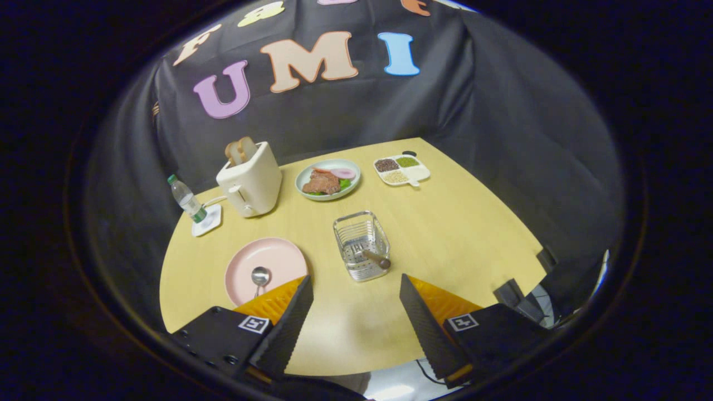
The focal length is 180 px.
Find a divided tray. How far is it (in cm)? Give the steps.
Location: (401, 169)
Edge pixels: (375, 168), (430, 172)
Apparent span = sqrt((430 - 375)^2 + (172 - 168)^2) = 55 px
True span ≈ 17.5 cm
Depth = focal length * true span / apparent span = 180 * 17.5 / 55 = 57.3 cm
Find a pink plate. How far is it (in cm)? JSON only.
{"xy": [266, 262], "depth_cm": 35.6}
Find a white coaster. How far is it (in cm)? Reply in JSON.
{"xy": [207, 220], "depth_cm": 47.2}
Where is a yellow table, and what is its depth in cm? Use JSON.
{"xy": [457, 234], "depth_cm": 37.4}
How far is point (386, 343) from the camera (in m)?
0.218
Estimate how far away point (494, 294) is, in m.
0.246
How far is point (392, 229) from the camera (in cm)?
40.6
